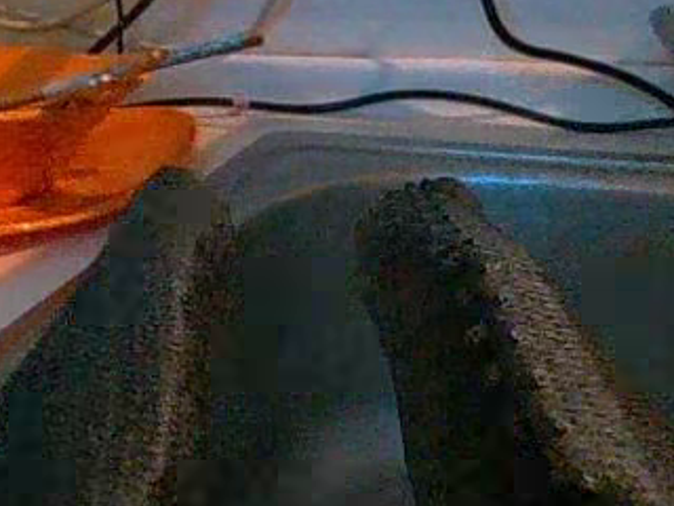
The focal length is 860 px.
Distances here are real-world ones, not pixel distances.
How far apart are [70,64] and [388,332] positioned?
0.42 meters

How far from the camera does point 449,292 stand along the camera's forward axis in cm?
8.0

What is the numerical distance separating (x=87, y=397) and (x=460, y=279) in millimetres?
35

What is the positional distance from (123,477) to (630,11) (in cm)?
48.8

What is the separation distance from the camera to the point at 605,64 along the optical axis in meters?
0.47

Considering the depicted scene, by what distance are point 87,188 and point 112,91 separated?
0.06 meters

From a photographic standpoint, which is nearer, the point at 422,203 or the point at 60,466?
the point at 60,466

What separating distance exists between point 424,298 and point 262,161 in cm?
39.6

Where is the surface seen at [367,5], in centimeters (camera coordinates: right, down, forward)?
(1.9, -15.6, 52.7)

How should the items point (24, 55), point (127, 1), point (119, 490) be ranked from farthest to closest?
point (127, 1) > point (24, 55) > point (119, 490)

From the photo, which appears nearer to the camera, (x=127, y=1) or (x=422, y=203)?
(x=422, y=203)

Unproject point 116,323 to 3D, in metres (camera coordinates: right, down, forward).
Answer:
(-0.018, 0.006, 0.069)

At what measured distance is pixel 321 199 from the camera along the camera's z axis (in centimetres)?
44.2

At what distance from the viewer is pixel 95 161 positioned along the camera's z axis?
448 mm

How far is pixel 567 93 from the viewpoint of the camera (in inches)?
19.97

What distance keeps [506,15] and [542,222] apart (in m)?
0.14

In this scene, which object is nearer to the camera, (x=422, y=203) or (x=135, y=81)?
(x=422, y=203)

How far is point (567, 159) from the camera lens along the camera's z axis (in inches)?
18.30

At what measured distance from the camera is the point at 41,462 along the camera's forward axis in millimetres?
61

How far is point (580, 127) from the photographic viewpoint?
0.50m

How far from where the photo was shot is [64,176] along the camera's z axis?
430 mm

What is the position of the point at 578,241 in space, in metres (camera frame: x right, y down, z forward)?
(0.121, -0.007, 0.450)

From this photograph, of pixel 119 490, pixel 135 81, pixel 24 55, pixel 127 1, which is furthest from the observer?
pixel 127 1
